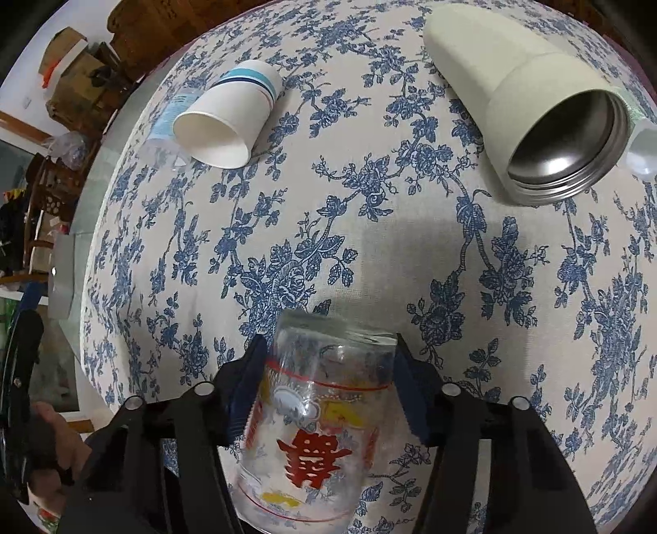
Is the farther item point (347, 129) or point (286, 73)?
point (286, 73)

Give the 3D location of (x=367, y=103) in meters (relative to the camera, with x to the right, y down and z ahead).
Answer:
(0.030, -0.131, 0.157)

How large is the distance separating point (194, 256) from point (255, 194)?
2.84 inches

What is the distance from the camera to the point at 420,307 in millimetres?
125

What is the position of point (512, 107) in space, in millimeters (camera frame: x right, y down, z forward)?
(71, -65, 60)

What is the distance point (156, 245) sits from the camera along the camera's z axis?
21.0cm

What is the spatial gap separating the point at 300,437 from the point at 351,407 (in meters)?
0.021

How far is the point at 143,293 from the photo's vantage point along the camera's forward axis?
0.677ft

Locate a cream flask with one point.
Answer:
(534, 103)

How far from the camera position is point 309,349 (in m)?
0.082

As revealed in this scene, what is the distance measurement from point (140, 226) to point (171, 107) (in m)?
0.138

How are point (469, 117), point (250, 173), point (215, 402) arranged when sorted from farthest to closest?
point (250, 173) > point (469, 117) > point (215, 402)

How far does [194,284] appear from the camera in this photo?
180 mm

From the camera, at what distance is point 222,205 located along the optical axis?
18.3 cm

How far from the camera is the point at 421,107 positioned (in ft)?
0.463

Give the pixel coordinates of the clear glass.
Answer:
[316,431]

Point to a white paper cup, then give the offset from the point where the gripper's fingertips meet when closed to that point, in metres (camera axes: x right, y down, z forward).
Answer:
[230,119], offset (-0.064, -0.139, 0.005)

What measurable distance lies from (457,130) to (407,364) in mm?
147

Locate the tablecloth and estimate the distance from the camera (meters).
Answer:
(370, 206), 0.143 meters

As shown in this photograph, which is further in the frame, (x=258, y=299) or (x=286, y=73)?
(x=286, y=73)

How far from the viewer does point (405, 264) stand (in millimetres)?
131
